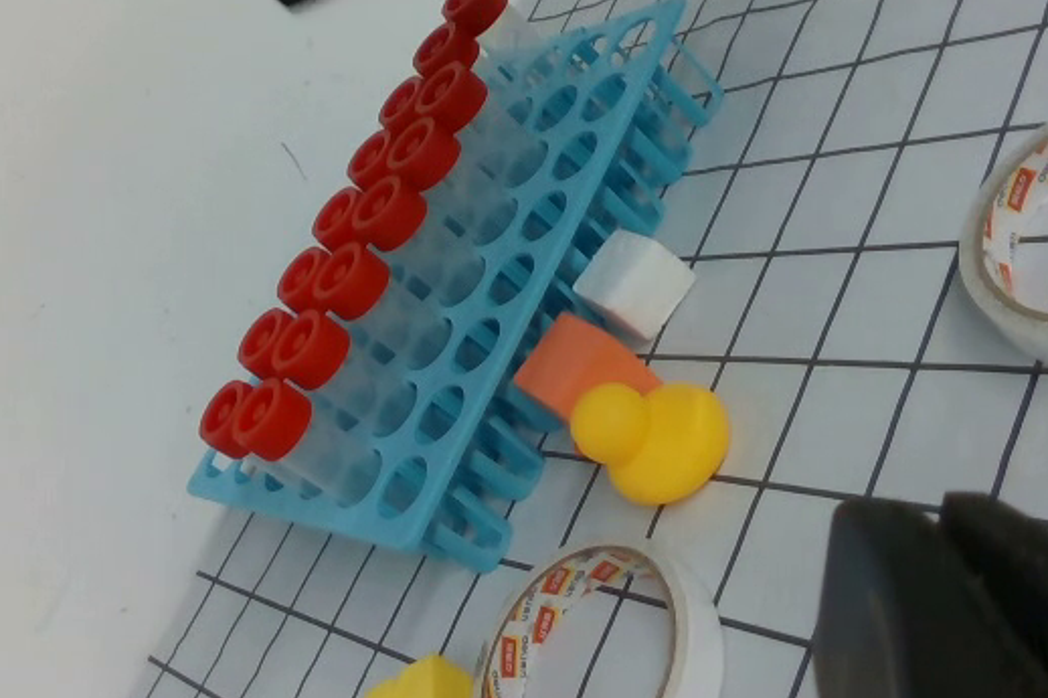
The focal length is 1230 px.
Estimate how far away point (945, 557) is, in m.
0.10
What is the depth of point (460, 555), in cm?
47.3
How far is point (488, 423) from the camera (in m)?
0.48
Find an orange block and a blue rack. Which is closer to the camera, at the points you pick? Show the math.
Orange block: pixel (577, 359), depth: about 45.7 cm
Blue rack: pixel (595, 92), depth: about 54.6 cm
Comparison: 45.7 < 54.6
Closer to the camera: orange block
